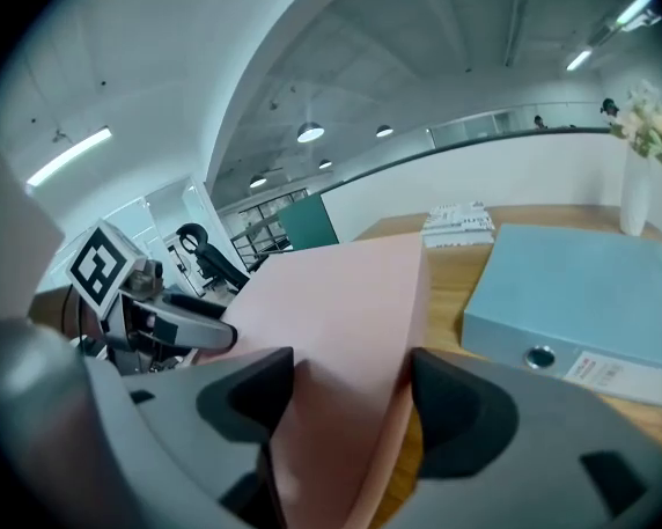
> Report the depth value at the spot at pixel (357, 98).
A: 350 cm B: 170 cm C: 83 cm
A: 350 cm
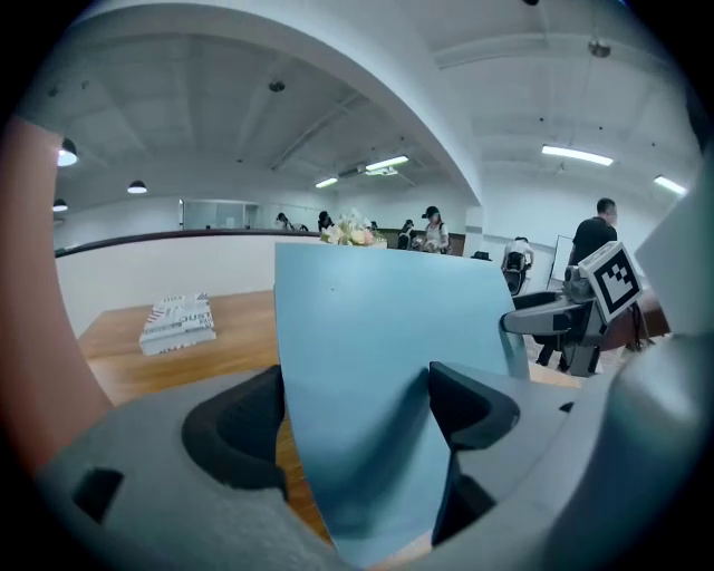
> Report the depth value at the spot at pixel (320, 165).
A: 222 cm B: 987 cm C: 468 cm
C: 468 cm
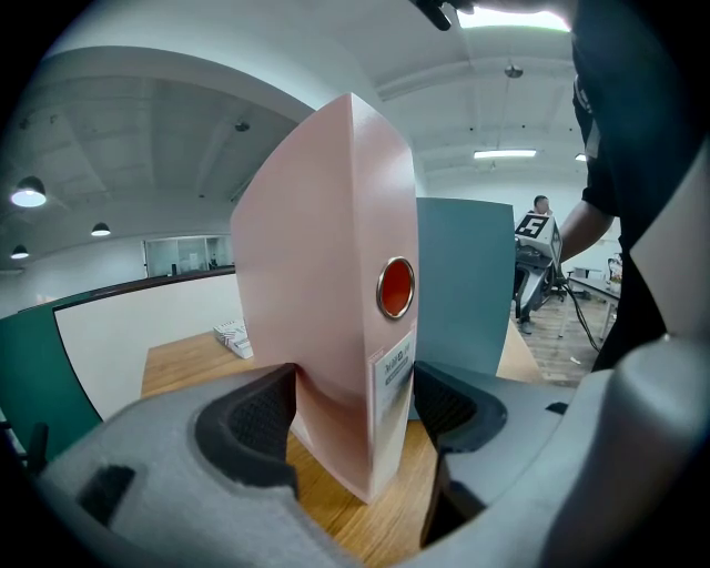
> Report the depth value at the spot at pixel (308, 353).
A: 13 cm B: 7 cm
B: 7 cm
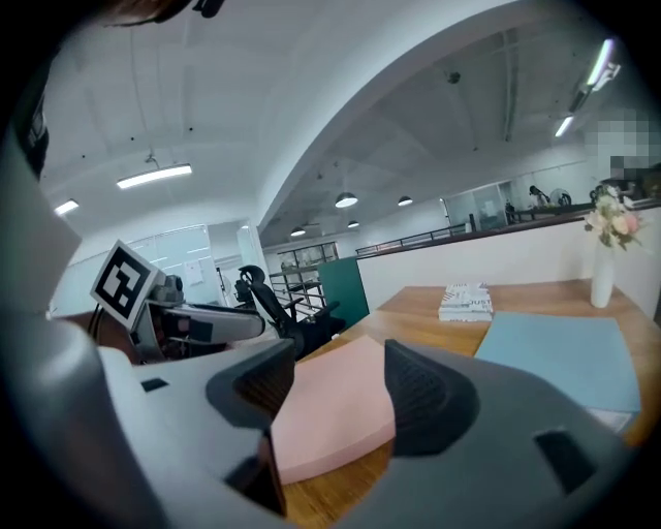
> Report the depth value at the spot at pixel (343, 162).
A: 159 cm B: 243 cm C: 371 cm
C: 371 cm
